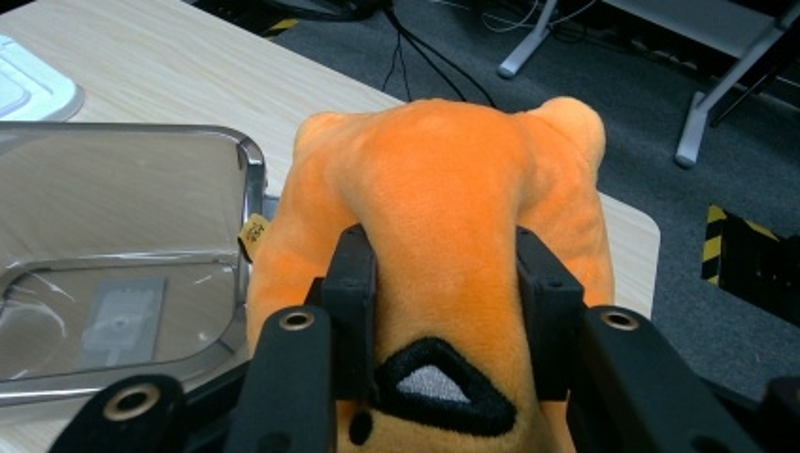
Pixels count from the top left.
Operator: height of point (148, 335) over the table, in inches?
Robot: 0.0 inches.
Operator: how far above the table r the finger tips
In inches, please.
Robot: 9.3 inches.
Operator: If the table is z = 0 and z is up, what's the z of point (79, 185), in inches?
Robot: 3.1 inches.
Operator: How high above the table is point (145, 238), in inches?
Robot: 0.7 inches.
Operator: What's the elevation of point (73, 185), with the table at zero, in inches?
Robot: 3.1 inches.
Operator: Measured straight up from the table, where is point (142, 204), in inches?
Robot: 2.4 inches.
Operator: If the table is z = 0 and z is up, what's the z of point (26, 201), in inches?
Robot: 2.5 inches.
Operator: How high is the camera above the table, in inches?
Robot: 13.1 inches.
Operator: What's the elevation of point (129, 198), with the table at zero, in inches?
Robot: 2.6 inches.
